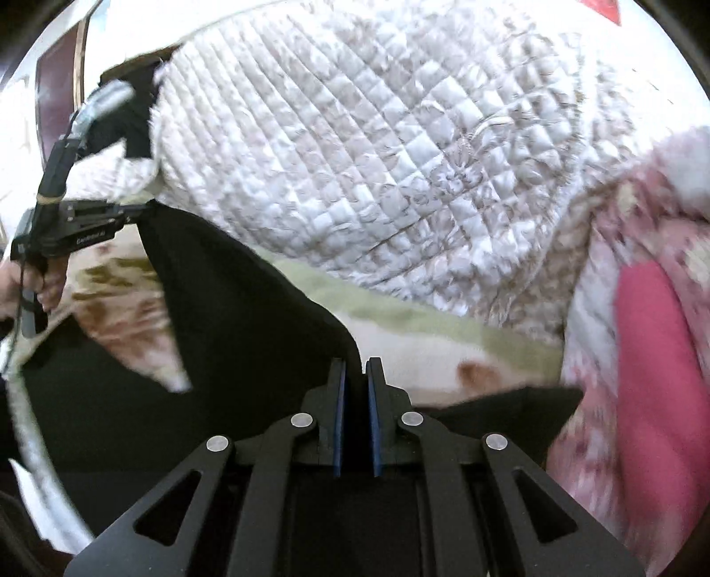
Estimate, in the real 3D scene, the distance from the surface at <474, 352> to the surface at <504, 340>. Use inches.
2.6in

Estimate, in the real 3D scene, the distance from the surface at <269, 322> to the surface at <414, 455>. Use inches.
4.3in

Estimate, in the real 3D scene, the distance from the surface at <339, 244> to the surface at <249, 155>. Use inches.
9.0in

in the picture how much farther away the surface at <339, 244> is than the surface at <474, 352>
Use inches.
4.2in

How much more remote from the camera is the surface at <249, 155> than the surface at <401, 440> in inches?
13.0in

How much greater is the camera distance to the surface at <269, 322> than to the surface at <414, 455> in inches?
3.3in

